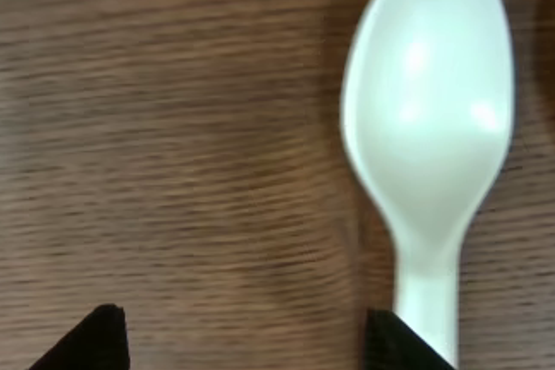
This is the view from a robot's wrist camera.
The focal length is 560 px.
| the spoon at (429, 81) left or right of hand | right |
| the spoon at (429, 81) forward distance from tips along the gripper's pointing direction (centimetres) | 3.2 |
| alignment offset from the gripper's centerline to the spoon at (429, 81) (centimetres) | 3.6 to the right; 3.4 up |
